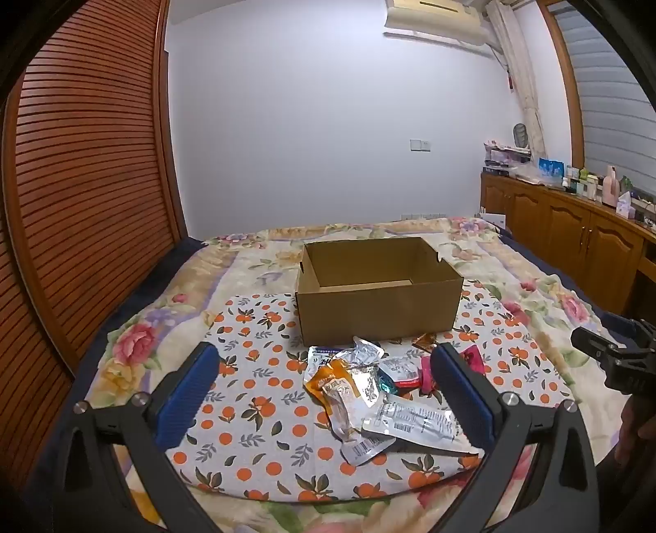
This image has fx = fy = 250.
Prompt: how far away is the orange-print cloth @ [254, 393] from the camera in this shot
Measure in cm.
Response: around 37.1 centimetres

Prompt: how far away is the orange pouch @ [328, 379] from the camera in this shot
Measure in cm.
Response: around 35.8 centimetres

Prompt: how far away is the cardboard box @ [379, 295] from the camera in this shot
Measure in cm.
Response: around 41.9 centimetres

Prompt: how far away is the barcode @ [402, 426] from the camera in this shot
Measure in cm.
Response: around 26.7 centimetres

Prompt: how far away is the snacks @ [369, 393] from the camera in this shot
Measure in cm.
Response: around 33.1 centimetres

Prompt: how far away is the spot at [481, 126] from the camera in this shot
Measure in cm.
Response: around 158.5 centimetres

